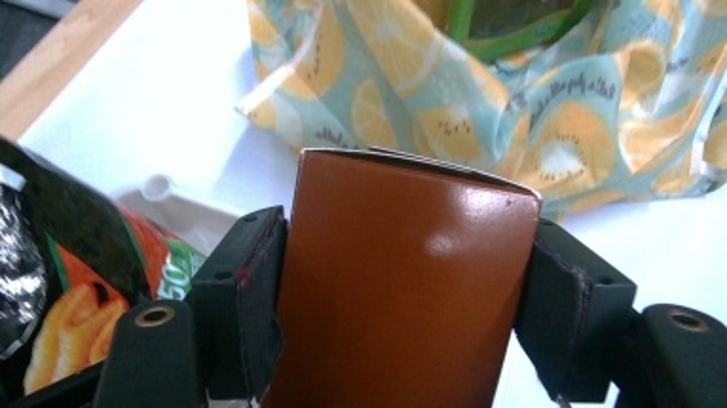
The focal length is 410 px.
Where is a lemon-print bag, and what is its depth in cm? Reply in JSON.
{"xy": [608, 118], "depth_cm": 17.5}
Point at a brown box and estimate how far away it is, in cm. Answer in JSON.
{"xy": [414, 226], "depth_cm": 8.5}
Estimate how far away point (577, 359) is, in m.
0.075
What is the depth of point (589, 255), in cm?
8.2
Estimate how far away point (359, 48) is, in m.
0.184
